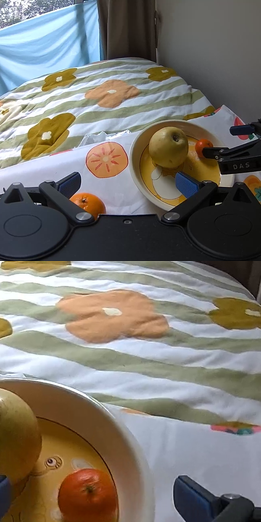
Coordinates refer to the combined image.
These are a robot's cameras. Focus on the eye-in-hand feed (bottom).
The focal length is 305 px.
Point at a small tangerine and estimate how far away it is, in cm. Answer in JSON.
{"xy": [87, 498], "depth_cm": 17.9}
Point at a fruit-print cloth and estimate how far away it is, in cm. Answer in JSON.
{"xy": [188, 443], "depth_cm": 25.3}
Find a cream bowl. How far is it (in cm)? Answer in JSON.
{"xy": [135, 466], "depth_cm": 19.7}
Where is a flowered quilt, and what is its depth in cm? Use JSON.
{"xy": [86, 312], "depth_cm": 73.9}
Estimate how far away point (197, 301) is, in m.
0.822
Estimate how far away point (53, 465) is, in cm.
22.6
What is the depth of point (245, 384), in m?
0.567
